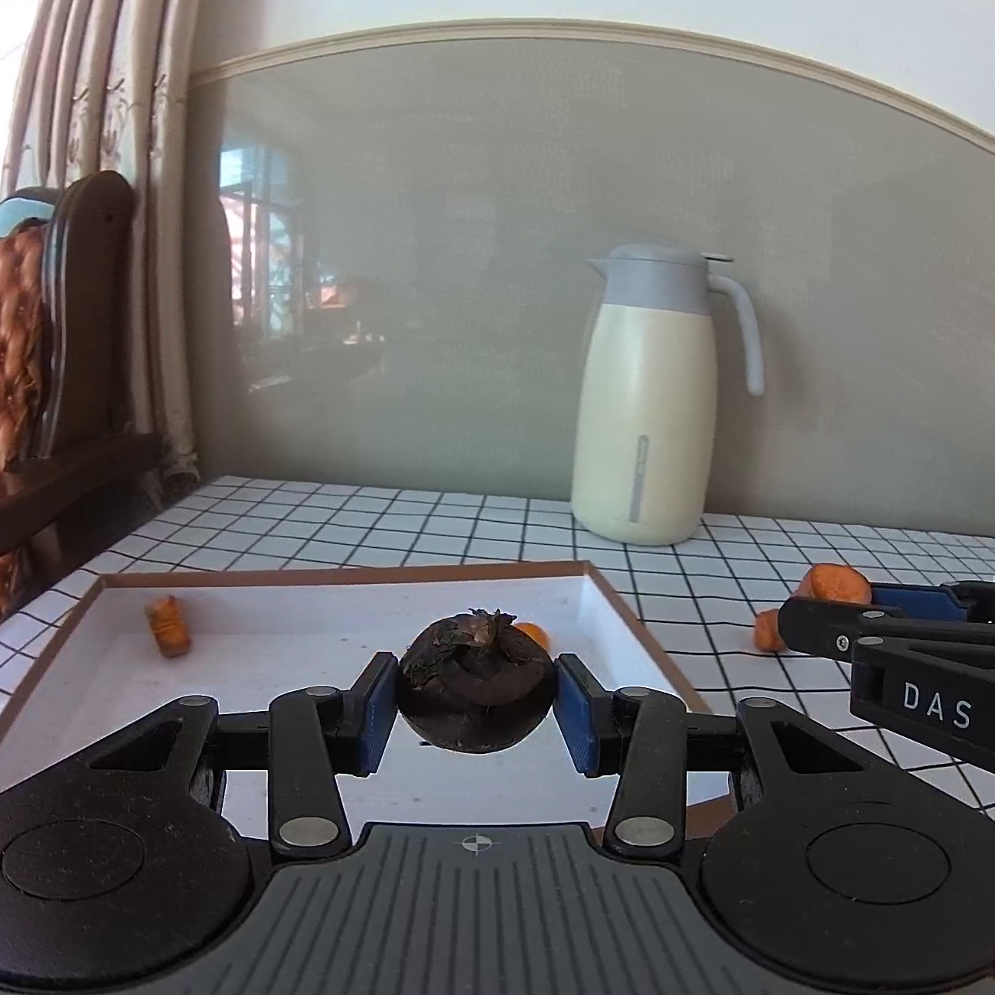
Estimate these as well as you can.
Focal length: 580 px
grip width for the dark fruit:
4 cm.
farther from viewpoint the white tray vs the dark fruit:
The white tray.
